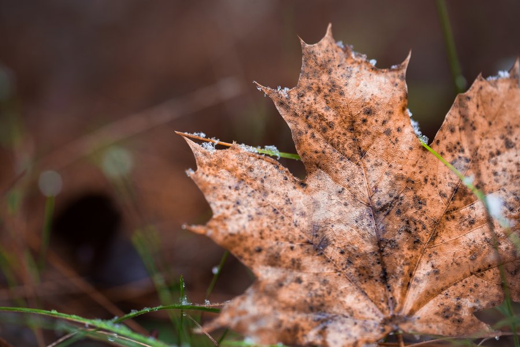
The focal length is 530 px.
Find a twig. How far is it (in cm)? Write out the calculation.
Pixel: (142, 122)
Edge pixels: (38, 165), (239, 84)
Span in pixels = √((239 − 38)² + (165 − 84)²) = 217 px
True span ≈ 10.1 cm
Depth = focal length × true span ÷ span in pixels = 530 × 10.1 ÷ 217 = 24.7 cm
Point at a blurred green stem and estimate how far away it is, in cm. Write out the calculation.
Pixel: (47, 228)
Edge pixels: (41, 268), (51, 195)
Span in pixels = √((51 − 41)² + (268 − 195)²) = 74 px
True span ≈ 2.4 cm
Depth = focal length × true span ÷ span in pixels = 530 × 2.4 ÷ 74 = 17.2 cm
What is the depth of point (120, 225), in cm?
21.2
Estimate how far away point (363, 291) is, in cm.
11.9
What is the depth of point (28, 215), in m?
0.21
